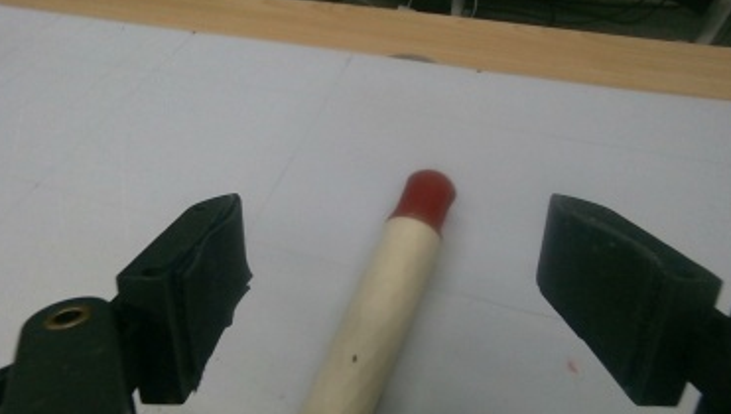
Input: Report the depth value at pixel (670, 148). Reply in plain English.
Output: Seen from the camera, pixel (670, 148) lies at a depth of 21.4 cm.
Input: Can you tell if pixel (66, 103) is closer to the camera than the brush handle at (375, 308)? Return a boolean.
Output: false
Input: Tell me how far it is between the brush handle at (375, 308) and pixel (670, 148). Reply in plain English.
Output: The estimated distance from pixel (670, 148) to the brush handle at (375, 308) is 17.6 cm.
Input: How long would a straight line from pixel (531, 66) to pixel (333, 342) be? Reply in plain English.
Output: Measured in 3D, the distance from pixel (531, 66) to pixel (333, 342) is 24.0 cm.
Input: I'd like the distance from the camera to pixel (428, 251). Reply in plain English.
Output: Looking through the camera, pixel (428, 251) is about 15.9 cm away.
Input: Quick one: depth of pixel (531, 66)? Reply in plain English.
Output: The camera is separated from pixel (531, 66) by 29.1 cm.
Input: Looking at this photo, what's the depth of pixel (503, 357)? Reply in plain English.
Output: The distance between the lens and pixel (503, 357) is 15.2 cm.
